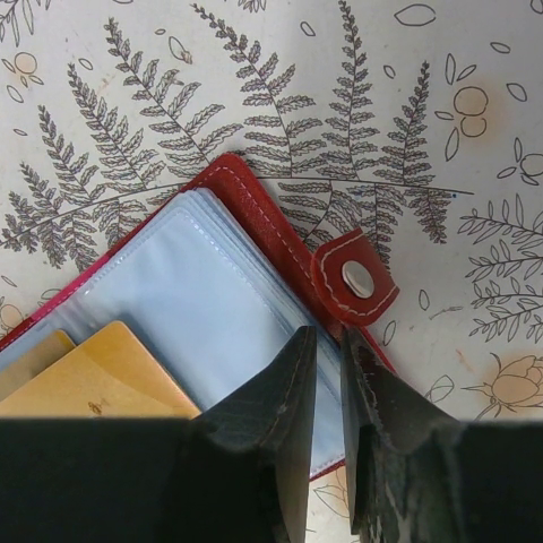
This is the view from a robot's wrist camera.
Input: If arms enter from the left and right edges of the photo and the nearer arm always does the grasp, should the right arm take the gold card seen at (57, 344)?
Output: No.
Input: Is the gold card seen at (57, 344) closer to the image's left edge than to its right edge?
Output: Yes.
